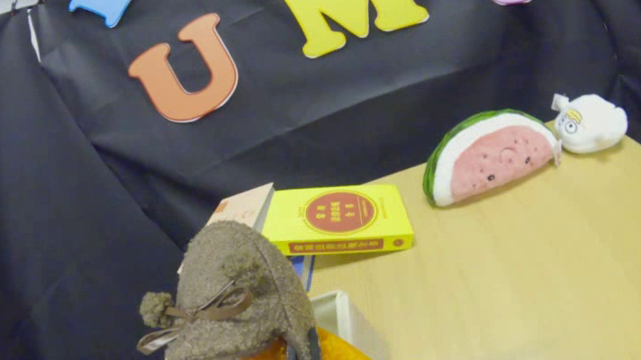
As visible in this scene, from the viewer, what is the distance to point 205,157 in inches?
32.49

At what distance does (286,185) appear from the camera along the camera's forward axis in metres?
0.869

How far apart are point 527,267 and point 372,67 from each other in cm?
63.2

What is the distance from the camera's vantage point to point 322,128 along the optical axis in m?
0.783

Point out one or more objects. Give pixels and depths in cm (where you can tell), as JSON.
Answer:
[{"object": "small white plush", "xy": [591, 122]}, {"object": "wooden table", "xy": [541, 296], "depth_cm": 27.8}, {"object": "watermelon plush", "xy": [490, 157], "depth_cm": 47.2}, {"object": "yellow book", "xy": [338, 218], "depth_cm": 52.0}, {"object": "tan box", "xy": [246, 208], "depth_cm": 64.3}, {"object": "brown fuzzy shoe", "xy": [235, 296]}]

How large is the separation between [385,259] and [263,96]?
1.846 ft

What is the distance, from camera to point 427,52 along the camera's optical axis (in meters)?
0.665

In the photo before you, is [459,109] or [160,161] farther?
[160,161]

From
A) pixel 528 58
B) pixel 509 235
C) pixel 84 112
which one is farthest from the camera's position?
pixel 84 112

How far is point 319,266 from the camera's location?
21.28 inches

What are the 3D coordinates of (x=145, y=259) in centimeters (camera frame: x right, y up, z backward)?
(-59.3, -29.7, -81.5)

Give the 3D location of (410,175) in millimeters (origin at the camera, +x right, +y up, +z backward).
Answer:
(231, 15, -726)

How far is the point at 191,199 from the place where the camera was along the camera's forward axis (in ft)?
2.943

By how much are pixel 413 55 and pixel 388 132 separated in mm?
261

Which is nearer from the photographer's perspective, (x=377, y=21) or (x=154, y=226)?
(x=377, y=21)

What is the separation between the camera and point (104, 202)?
750 mm

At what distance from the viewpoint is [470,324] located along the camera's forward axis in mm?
302

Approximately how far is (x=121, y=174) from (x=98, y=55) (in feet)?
1.621
